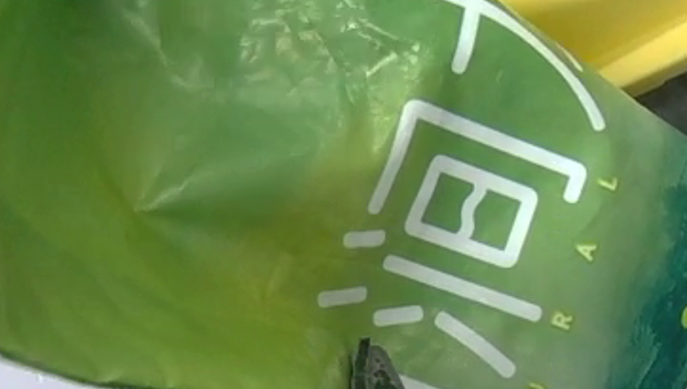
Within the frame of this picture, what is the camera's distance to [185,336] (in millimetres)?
135

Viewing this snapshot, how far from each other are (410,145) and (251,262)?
0.035m

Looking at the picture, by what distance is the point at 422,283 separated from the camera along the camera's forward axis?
15.3 cm

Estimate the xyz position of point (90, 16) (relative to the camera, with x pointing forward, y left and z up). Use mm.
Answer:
(144, 43, 30)

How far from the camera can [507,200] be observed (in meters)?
0.155

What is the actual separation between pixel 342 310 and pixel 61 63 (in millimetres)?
64

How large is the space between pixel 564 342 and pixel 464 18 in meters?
0.065

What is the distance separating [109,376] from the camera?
12.8 cm

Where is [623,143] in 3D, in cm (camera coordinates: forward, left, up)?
(16.3, -5.6, 1.0)

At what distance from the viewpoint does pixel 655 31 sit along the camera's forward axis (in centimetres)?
22.9

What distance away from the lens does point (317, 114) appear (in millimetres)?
144

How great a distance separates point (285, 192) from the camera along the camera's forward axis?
14.1 cm

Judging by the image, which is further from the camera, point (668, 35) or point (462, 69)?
point (668, 35)

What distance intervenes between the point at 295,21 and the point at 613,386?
9.6cm

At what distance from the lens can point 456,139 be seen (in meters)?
0.151

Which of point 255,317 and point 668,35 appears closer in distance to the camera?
point 255,317

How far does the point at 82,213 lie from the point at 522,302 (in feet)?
0.269

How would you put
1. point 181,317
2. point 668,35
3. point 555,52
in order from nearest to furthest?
point 181,317 < point 555,52 < point 668,35

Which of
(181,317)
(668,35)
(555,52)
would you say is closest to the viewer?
(181,317)

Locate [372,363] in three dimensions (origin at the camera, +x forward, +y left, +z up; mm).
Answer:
(131, -5, -27)

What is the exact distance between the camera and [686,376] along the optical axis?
17.6cm

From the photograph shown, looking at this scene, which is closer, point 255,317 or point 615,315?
point 255,317

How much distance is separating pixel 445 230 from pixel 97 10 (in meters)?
0.073
